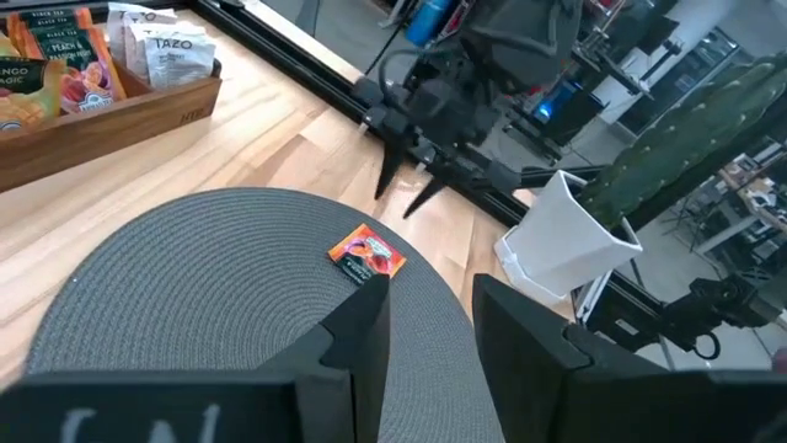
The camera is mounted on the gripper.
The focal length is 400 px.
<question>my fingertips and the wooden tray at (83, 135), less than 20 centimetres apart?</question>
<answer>No</answer>
